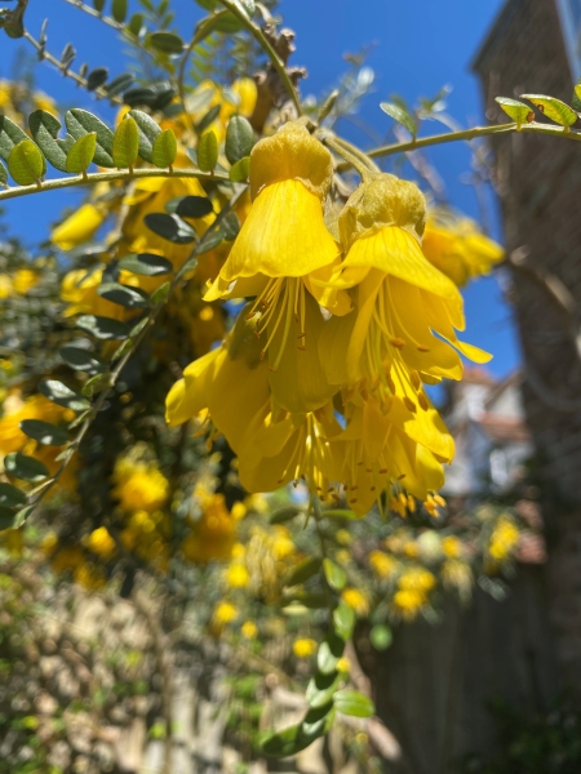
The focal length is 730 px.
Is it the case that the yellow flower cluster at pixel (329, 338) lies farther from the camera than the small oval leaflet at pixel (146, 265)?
No

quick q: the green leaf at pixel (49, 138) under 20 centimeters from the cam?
Yes

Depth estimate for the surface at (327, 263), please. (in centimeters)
10.3 centimeters

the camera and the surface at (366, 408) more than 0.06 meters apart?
Yes

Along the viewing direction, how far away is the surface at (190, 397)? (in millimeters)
127 millimeters

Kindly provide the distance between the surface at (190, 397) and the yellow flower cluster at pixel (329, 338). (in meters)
0.030 meters

